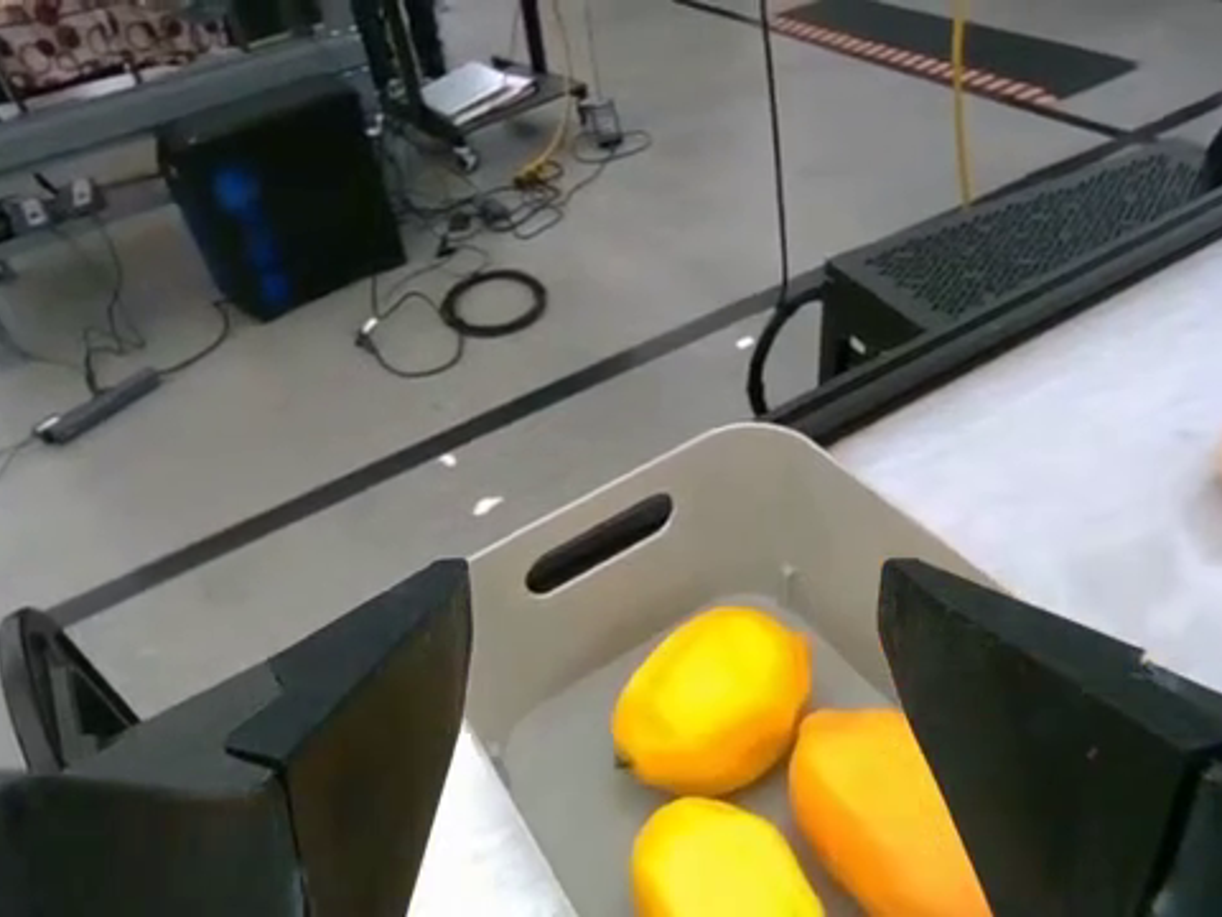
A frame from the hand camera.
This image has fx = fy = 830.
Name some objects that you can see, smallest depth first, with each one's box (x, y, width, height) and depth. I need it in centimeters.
1. yellow mango: [631, 797, 191, 120]; 21.9 cm
2. yellow mango: [787, 708, 203, 209]; 22.1 cm
3. yellow mango: [611, 606, 201, 191]; 25.0 cm
4. beige plastic bin: [466, 423, 519, 494]; 30.1 cm
5. black power strip: [33, 367, 130, 79]; 199.0 cm
6. black computer tower: [158, 79, 247, 242]; 212.2 cm
7. black floor mat: [776, 0, 359, 104]; 297.9 cm

